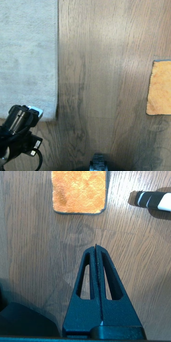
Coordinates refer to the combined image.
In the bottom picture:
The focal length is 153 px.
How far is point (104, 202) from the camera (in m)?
0.396
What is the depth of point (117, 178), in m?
0.382
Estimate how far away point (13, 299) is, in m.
0.534
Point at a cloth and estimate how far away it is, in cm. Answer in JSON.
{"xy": [79, 191], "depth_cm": 38.9}
